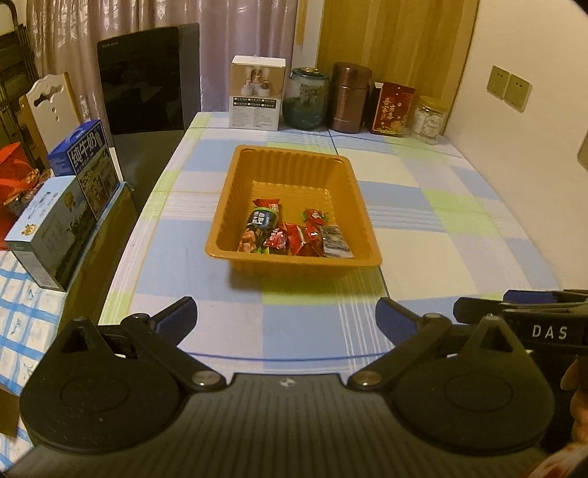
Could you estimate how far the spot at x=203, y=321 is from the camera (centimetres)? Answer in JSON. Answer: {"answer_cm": 30.9}
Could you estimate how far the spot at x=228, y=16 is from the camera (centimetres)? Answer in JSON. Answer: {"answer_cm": 116.3}
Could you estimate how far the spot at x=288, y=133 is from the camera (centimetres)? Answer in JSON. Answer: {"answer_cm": 69.7}
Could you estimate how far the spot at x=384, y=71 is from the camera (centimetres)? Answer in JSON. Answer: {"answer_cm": 69.7}
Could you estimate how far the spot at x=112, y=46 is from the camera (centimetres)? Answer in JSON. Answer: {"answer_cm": 60.0}
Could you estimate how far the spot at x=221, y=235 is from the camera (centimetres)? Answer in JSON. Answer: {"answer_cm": 33.5}
